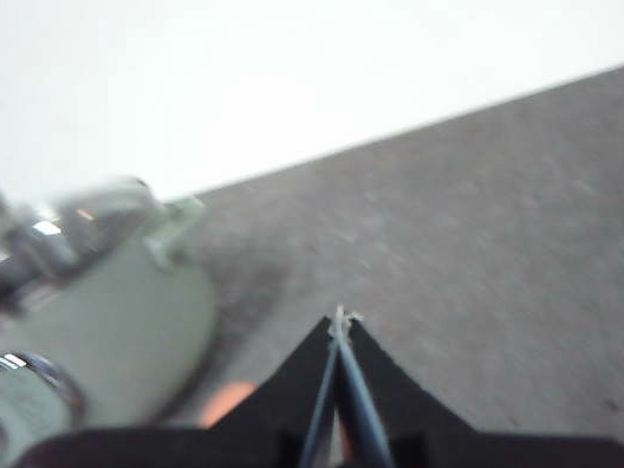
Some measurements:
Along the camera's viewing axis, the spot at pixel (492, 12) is 653 millimeters out.
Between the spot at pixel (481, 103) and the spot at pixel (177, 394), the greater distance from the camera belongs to the spot at pixel (481, 103).
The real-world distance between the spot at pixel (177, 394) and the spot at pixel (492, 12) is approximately 569 millimeters.
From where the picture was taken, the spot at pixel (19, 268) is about 467 millimeters away.
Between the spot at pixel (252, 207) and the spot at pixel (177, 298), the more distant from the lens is the spot at pixel (252, 207).
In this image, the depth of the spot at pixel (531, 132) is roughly 596 millimeters.
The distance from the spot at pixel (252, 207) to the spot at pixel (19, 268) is 313 millimeters.
